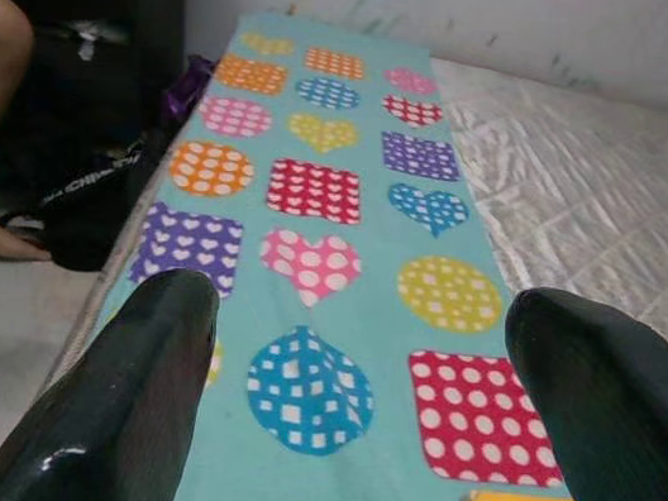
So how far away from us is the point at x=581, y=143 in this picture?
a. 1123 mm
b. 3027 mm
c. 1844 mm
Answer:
a. 1123 mm
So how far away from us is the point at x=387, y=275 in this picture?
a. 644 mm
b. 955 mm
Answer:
a. 644 mm
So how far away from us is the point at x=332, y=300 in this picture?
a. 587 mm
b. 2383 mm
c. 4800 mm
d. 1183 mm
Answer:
a. 587 mm
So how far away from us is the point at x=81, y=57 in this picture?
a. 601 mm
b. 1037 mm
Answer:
b. 1037 mm
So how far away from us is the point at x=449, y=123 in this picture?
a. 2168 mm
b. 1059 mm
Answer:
b. 1059 mm
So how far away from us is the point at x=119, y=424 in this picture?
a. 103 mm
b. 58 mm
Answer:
b. 58 mm
